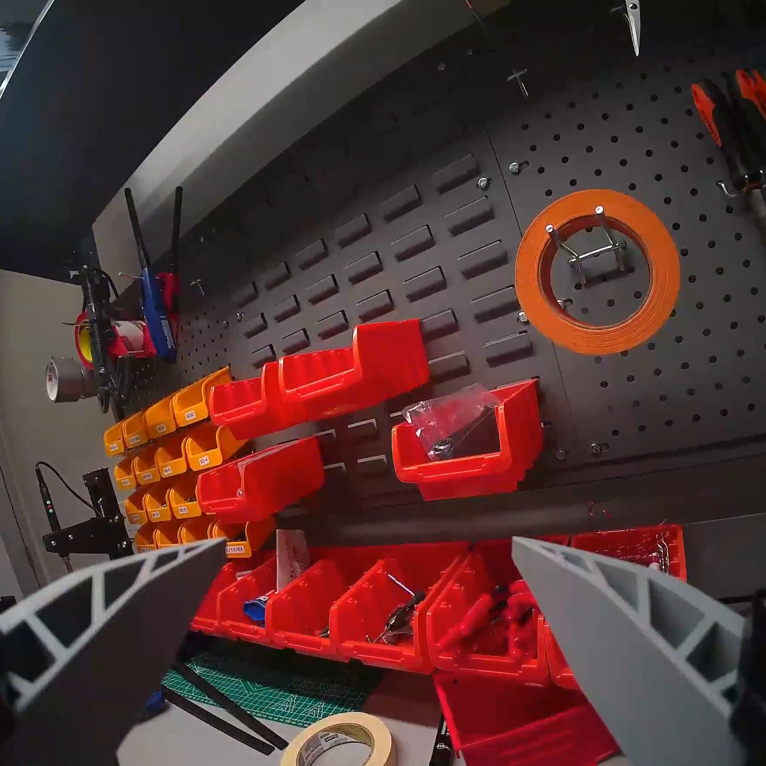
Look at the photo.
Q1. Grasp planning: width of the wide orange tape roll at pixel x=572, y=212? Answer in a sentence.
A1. The physical width of the wide orange tape roll at pixel x=572, y=212 comes out to 11.3 cm.

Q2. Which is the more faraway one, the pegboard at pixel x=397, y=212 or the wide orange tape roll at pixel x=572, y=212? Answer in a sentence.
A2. Ranking the pegboard at pixel x=397, y=212 and the wide orange tape roll at pixel x=572, y=212 by depth, the farther comes out as the pegboard.

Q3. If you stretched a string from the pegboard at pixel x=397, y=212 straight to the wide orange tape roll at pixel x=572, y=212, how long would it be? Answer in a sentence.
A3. Taking depth into account, the pegboard at pixel x=397, y=212 and the wide orange tape roll at pixel x=572, y=212 are 26.1 cm apart.

